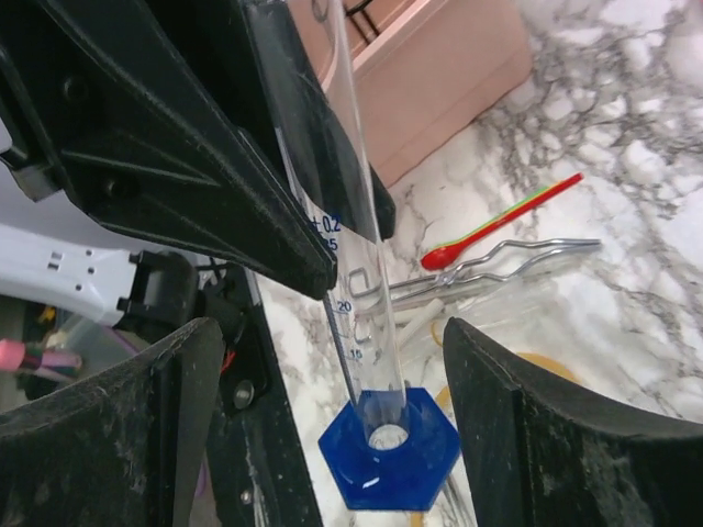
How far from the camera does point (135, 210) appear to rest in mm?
137

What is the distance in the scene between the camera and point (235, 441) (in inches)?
19.52

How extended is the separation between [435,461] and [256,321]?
0.401 metres

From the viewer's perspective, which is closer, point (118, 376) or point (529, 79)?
point (118, 376)

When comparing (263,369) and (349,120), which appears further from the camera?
(263,369)

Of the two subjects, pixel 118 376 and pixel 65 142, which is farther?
pixel 65 142

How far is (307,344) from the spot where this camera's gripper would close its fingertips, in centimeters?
34.4

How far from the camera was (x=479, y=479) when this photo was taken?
10.5cm

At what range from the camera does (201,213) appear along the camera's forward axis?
128 millimetres

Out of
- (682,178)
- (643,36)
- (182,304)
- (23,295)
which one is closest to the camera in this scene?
(682,178)

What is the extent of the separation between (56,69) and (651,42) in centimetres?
41.7

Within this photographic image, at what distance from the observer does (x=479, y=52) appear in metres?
0.380

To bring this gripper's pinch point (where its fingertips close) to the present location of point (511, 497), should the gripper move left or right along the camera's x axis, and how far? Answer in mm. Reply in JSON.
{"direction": "right", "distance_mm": 35}

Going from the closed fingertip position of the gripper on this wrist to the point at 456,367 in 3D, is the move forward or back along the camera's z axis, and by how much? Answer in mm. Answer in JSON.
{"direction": "back", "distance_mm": 23}

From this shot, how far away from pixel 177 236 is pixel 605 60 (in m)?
0.395

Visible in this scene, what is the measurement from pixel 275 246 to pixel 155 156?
0.040 meters

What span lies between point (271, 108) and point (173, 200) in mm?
39

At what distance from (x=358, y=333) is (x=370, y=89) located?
0.935 ft

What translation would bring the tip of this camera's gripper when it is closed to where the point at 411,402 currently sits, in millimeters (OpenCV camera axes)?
(29, 32, 29)

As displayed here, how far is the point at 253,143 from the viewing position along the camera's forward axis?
11.2cm

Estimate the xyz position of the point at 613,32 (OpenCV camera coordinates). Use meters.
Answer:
(0.217, -0.192, 0.394)

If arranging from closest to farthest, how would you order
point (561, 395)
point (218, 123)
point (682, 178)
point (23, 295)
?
point (561, 395) < point (218, 123) < point (682, 178) < point (23, 295)

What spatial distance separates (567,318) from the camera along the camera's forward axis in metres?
0.334

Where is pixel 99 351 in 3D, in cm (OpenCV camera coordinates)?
(-41.2, 14.4, 76.9)

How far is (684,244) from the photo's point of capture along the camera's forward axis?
1.001ft

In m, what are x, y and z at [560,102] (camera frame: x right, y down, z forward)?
(0.176, -0.136, 0.402)

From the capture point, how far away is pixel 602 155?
0.362 metres
